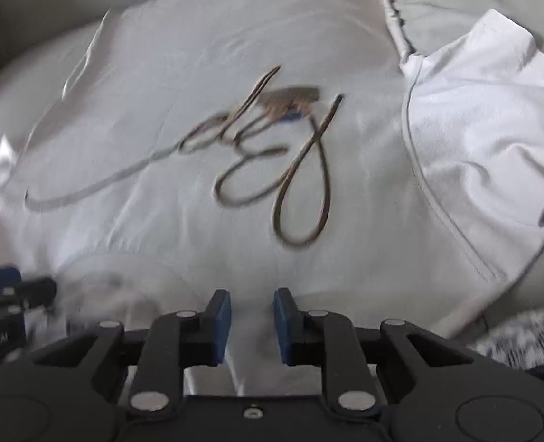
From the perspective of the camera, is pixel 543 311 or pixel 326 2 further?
pixel 326 2

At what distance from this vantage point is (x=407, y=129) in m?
0.221

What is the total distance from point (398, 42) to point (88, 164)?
0.300 metres

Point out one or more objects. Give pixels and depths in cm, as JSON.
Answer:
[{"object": "T-shirt", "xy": [200, 53], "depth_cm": 34.8}]

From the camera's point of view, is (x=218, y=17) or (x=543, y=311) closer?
(x=543, y=311)

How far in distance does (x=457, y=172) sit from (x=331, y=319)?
15.0 centimetres

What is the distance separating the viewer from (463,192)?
185 mm

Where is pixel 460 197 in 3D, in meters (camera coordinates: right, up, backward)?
(0.109, 0.013, -0.184)

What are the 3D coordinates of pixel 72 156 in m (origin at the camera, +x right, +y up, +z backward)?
(-0.183, 0.059, -0.285)

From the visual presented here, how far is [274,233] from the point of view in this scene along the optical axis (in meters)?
0.187

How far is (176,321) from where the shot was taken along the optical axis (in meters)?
0.091

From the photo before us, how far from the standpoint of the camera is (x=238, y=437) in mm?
49

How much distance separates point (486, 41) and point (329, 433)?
28.3cm

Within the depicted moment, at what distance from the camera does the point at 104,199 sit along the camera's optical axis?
0.234 metres

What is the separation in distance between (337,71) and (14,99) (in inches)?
19.72

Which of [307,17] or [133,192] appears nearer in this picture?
[133,192]

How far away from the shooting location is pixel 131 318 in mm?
172

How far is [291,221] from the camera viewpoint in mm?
190
